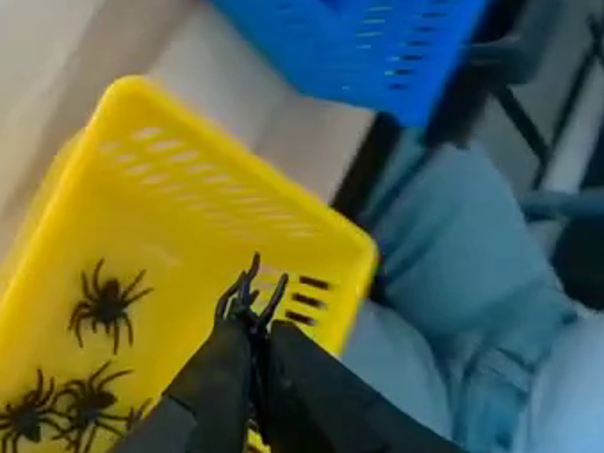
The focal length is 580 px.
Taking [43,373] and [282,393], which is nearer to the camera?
[282,393]

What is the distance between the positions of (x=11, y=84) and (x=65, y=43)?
24 mm

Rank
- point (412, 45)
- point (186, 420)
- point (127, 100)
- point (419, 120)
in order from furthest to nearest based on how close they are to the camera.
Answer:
point (412, 45), point (419, 120), point (127, 100), point (186, 420)

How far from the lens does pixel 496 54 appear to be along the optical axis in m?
0.268

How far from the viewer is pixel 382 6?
0.270 meters

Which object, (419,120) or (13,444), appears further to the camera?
(419,120)

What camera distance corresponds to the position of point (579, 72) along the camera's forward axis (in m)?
2.260

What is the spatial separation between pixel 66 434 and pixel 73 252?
0.066m

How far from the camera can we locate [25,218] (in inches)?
7.19

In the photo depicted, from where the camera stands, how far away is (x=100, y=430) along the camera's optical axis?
20.4cm

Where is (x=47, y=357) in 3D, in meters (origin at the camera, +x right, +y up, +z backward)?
(-0.089, -0.046, -0.188)

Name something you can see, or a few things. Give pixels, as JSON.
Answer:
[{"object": "small black spiky spider trinket", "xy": [246, 298]}]

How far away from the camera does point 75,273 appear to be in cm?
19.3

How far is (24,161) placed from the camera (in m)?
0.181

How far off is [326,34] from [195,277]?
0.101m

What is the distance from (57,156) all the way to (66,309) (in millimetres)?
54

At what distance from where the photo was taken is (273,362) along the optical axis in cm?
8.6

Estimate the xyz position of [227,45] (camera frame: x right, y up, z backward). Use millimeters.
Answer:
(-30, 72, -231)
